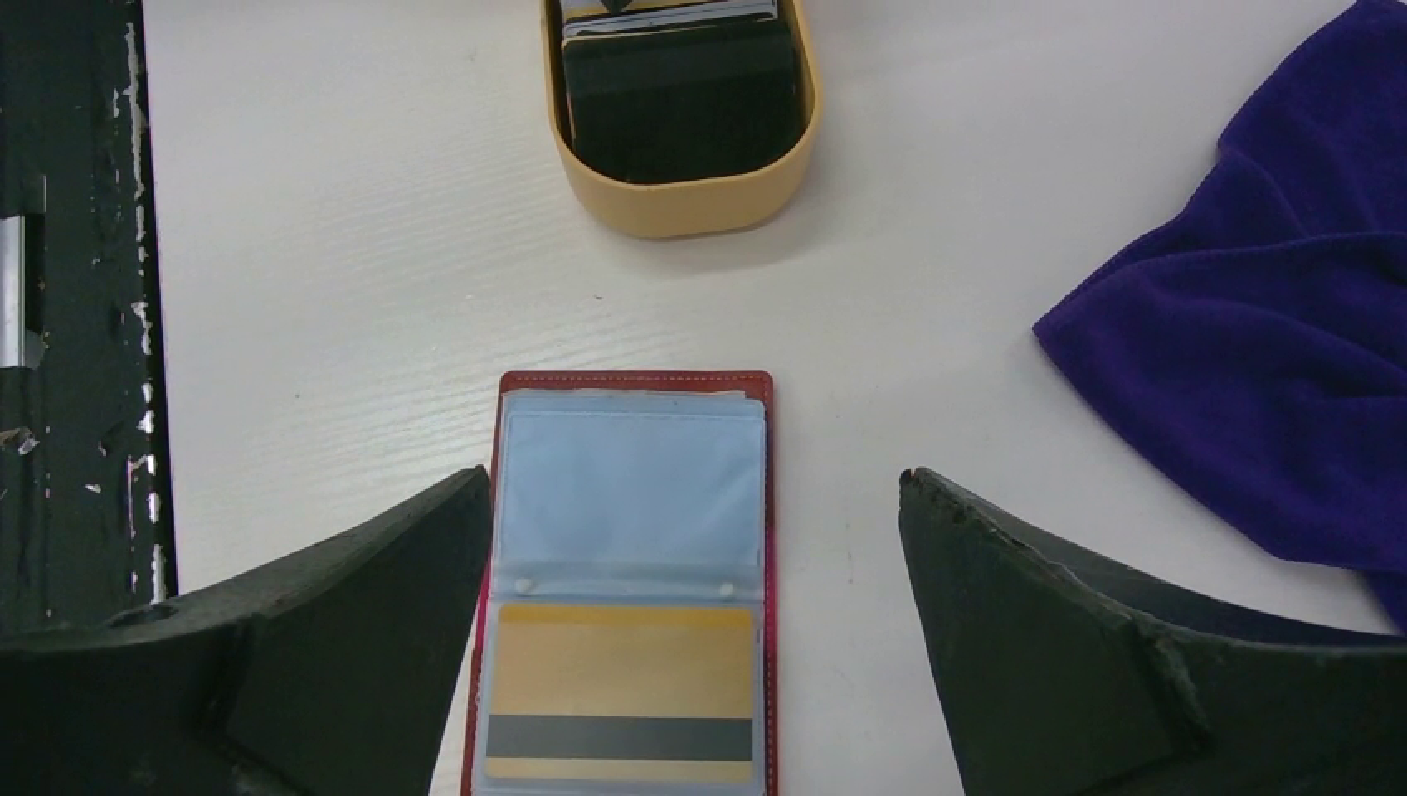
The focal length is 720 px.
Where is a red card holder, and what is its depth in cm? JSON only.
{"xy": [749, 382], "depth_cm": 27.3}
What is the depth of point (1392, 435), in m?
0.244
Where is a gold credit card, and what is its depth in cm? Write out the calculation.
Pixel: (623, 700)
Edges: (491, 690), (756, 696)
Apparent span = √((756 - 491)² + (696 - 690)²) = 265 px
Physical span ≈ 8.7 cm
Depth = focal length · physical span / apparent span = 720 · 8.7 / 265 = 23.6 cm
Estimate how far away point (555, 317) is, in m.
0.284
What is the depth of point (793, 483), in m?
0.264
